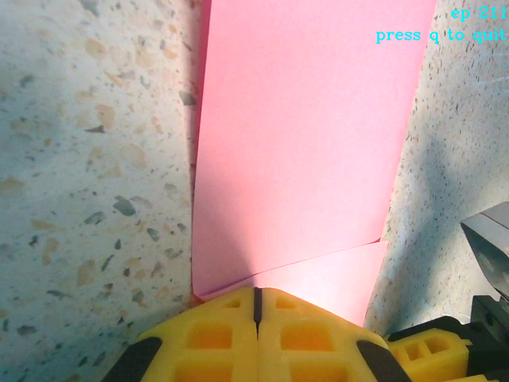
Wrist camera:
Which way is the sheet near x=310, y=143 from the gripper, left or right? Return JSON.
{"result": "right"}

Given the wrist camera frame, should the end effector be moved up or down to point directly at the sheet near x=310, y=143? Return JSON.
{"result": "up"}

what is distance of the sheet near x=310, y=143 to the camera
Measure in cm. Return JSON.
{"result_cm": 9.6}

